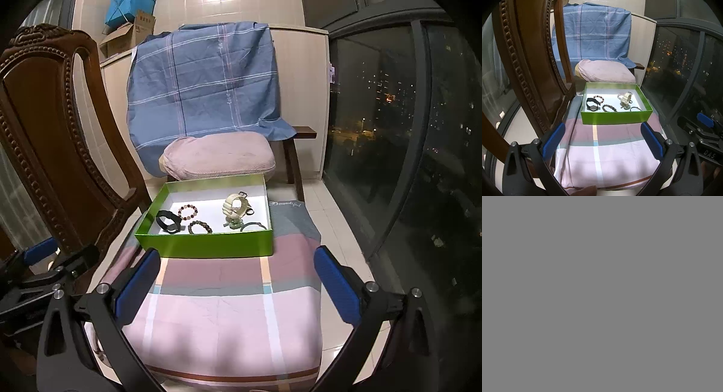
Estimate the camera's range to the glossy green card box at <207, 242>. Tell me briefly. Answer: Close to 325 mm.
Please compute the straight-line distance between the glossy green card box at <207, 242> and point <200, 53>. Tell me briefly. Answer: Straight line: 1054 mm.
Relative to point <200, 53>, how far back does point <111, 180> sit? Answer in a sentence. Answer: It's 348 mm deeper.
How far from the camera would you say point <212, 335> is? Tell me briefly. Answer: 225 mm.
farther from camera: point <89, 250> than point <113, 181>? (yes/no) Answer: no
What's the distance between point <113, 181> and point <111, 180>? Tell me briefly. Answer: Approximately 18 mm.
